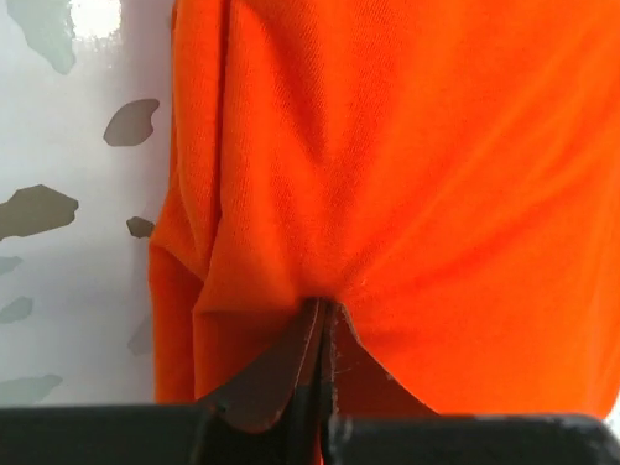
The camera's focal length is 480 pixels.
(1) Guess how far the spot at pixel column 524, row 55 is from the lens.
Solution: 14.4 cm
(2) Camera-to-spot at pixel column 593, row 246 range?
Solution: 18.4 cm
(3) I'd like the distance from the camera to the spot at pixel column 108, row 210.
Solution: 11.7 cm
(4) Measured from the camera, is the spot at pixel column 608, row 327 farther than the spot at pixel column 530, row 99?
Solution: yes
(5) what depth is the spot at pixel column 529, row 370 at
Solution: 18.5 cm
(6) Distance of the spot at pixel column 229, row 102 from the lens?
Solution: 11.2 cm
(7) The spot at pixel column 229, row 102 to the spot at pixel column 593, row 246, how far?
Solution: 15.4 cm
